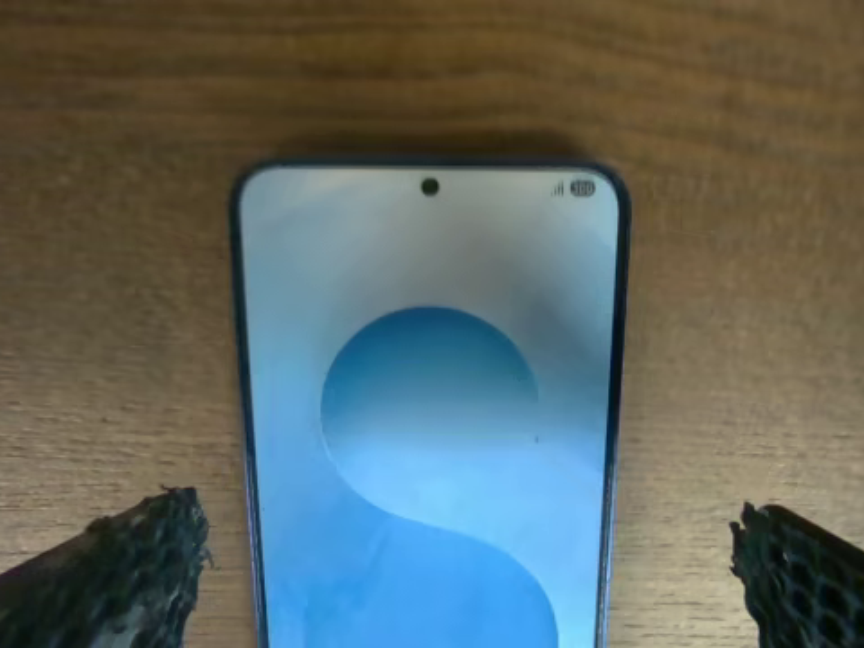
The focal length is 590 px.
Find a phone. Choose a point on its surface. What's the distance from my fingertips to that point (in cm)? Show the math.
Where the fingertips would meet: pixel (475, 531), depth ~ 9.5 cm
Phone: pixel (431, 272), depth ~ 11.3 cm
Forward = object depth - fingertip depth = 11.3 - 9.5 = 1.8 cm
Right of the fingertips ~ -0.9 cm
Down from the fingertips ~ -4.4 cm
Straight-line distance = sqrt(forward**2 + right**2 + down**2) = sqrt(1.8**2 + (-0.9)**2 + (-4.4)**2) = 4.8 cm
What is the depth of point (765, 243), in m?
0.124
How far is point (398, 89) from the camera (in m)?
0.116
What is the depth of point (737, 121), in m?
0.119
